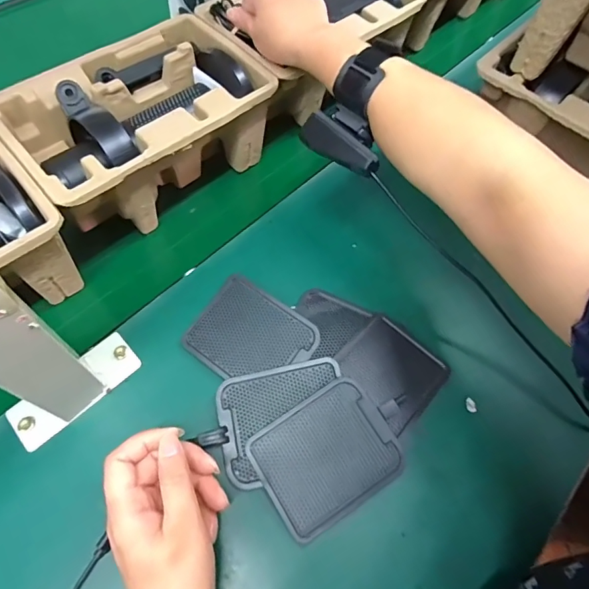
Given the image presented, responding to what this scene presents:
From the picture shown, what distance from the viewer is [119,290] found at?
446 mm

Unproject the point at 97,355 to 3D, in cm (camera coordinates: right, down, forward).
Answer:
(-16.6, 5.0, 36.9)

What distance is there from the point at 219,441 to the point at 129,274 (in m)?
0.204

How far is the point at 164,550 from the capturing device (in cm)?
26.0

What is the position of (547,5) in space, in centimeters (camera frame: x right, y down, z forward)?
(21.0, -24.1, 35.4)

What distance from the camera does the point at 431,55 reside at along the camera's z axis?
2.280 feet

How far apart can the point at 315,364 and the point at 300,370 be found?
13mm

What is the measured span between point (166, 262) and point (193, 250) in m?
0.033

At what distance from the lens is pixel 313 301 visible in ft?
1.337

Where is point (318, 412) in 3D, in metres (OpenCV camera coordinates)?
(0.018, 0.089, 0.349)

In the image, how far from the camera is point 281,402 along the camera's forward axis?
14.00 inches

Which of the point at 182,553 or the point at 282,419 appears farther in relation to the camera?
the point at 282,419

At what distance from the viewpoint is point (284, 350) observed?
1.244 ft

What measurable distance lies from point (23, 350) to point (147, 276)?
0.228 m

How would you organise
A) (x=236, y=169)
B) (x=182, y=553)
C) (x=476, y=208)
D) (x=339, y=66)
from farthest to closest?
1. (x=236, y=169)
2. (x=339, y=66)
3. (x=476, y=208)
4. (x=182, y=553)

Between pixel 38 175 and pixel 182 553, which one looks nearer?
pixel 182 553

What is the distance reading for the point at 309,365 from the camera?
0.360 meters

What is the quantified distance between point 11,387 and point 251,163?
0.320 meters

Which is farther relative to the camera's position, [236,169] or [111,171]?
[236,169]

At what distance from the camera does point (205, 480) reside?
12.36 inches

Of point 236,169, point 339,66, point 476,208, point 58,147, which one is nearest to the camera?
point 476,208

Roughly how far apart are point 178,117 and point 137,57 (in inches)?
4.33

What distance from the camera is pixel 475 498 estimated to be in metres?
0.362
